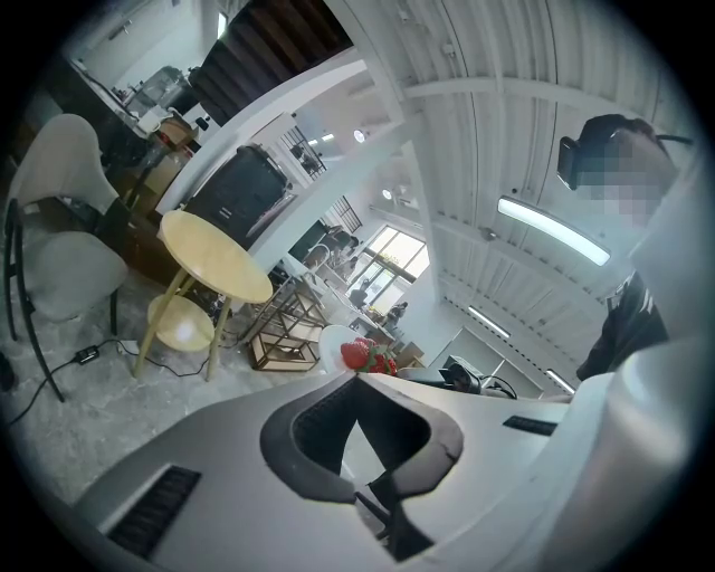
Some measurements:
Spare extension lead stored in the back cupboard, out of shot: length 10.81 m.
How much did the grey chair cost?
I can't tell the chair's price from a photo.
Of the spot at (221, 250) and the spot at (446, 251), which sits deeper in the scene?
the spot at (446, 251)
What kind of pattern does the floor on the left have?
It has a mottled, marble-like pattern in grey and white.
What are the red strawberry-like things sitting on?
A white plate
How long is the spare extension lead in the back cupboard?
The spare extension lead is 10.81 m long, going by the note.
